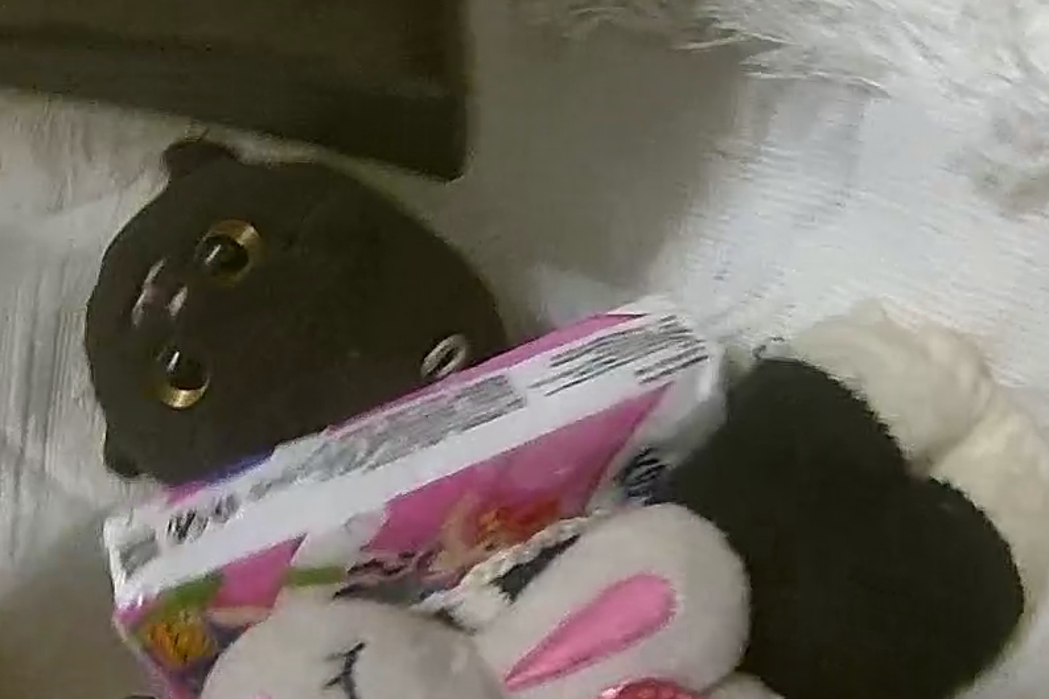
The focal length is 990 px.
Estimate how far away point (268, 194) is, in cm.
15.6
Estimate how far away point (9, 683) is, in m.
0.19
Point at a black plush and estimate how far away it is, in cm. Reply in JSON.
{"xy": [263, 305], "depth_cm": 14.8}
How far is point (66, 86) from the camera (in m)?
0.20
